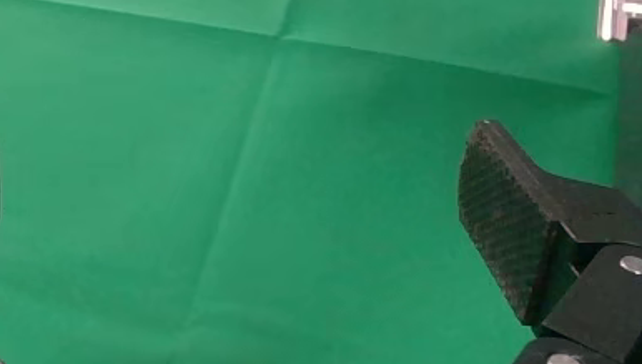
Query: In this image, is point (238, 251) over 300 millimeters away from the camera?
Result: Yes
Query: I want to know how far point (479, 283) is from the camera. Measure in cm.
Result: About 52.7 centimeters
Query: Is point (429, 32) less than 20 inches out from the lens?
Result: No
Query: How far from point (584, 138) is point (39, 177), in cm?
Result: About 41.6 centimeters
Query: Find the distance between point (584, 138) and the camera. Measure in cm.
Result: About 59.2 centimeters
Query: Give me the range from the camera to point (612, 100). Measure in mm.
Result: About 611 millimeters
